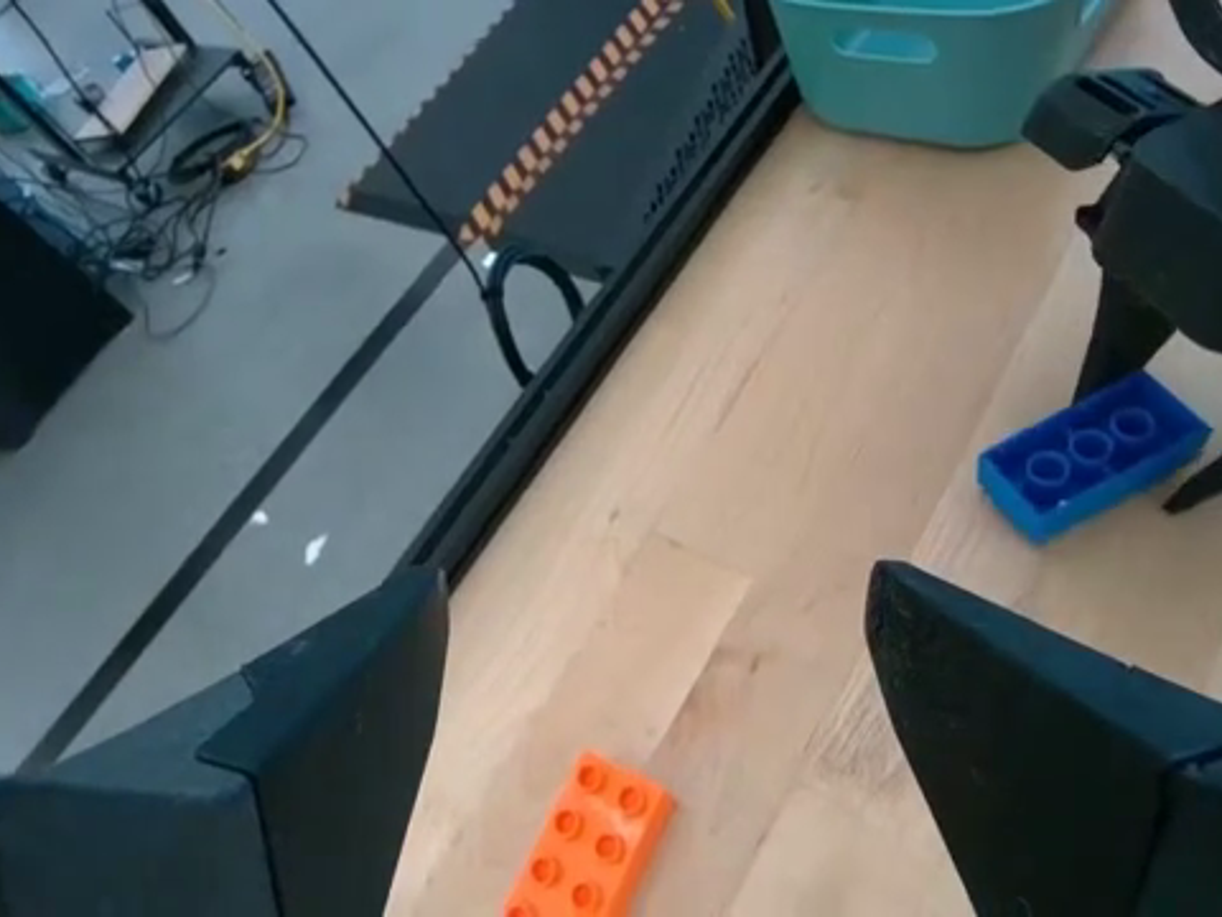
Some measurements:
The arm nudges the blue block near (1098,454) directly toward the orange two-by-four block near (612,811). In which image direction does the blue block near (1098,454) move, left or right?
Left.
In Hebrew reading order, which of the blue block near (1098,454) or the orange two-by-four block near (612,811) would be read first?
The blue block.
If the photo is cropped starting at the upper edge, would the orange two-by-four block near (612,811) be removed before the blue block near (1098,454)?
No.
